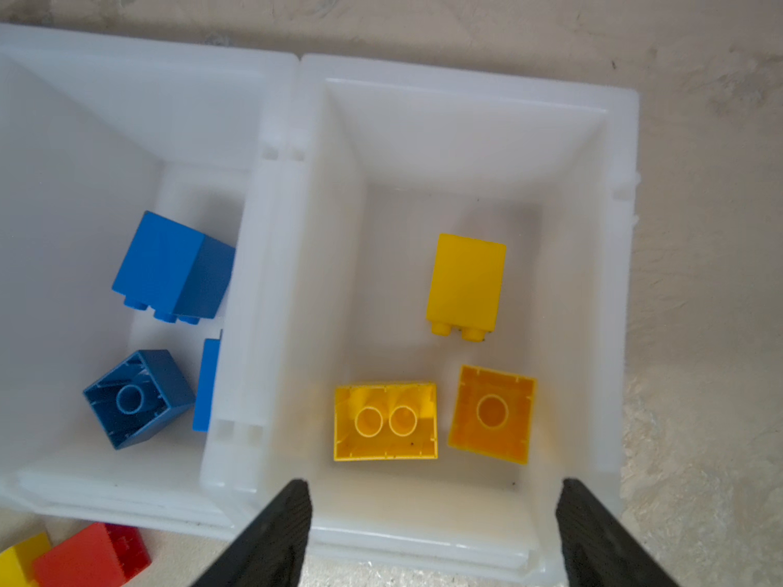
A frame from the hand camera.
1. is a 2 cm opening between the fingers too small for the yellow lego at pixel (465, 287)? Format: JSON
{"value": true}
2. To move the yellow lego at pixel (465, 287) onto the spot where the red lego at pixel (93, 563) is, which way and how far in camera left/right, up/down and forward/back? In centimeters, please. No need to be exact. Use signs: + is right and up and forward. Format: JSON
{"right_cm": -18, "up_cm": -13, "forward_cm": 1}
3. Starting at the red lego at pixel (93, 563) in the picture, would you move down or up to reach the blue brick at pixel (141, 395)? Format: JSON
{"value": "up"}
4. The blue brick at pixel (141, 395) is fixed in place; which horizontal direction should the yellow lego at pixel (465, 287) be shifted to reach it? Format: JSON
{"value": "left"}
